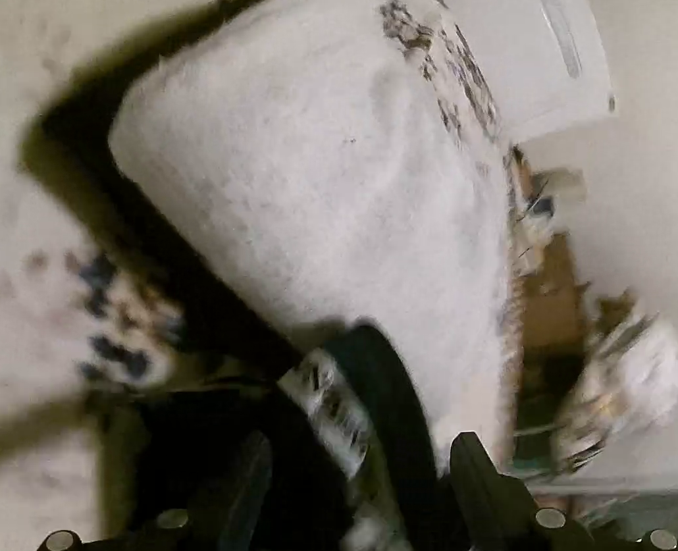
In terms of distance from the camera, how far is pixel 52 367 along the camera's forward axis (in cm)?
12.7

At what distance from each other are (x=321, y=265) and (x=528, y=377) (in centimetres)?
189.4

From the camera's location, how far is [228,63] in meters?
0.13

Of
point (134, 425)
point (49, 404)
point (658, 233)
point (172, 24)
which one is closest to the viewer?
point (49, 404)

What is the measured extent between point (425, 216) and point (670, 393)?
184.7cm

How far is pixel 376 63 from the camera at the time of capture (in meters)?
0.20

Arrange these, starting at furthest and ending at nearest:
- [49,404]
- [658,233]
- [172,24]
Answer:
[658,233] → [172,24] → [49,404]

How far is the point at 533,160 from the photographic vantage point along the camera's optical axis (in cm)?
145.4

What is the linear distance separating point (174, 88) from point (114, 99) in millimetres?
78

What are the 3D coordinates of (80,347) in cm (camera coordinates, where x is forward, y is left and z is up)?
(13.9, 10.7, -2.5)

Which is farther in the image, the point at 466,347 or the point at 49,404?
the point at 466,347

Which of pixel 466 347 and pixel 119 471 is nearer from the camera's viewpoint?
pixel 119 471

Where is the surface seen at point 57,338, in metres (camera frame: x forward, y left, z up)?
(0.131, 0.113, -0.021)

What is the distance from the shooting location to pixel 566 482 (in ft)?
6.21

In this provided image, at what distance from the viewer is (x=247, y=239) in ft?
0.48

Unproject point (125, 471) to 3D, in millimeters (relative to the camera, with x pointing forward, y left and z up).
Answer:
(139, 93, -80)

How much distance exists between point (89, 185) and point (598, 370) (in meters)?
1.71

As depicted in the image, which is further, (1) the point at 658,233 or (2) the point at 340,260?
(1) the point at 658,233

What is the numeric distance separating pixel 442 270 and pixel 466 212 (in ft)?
0.18

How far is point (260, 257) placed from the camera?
0.495ft

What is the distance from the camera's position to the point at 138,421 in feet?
0.50

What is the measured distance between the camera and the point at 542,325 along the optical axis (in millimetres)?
1579

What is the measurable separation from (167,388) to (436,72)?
677 mm
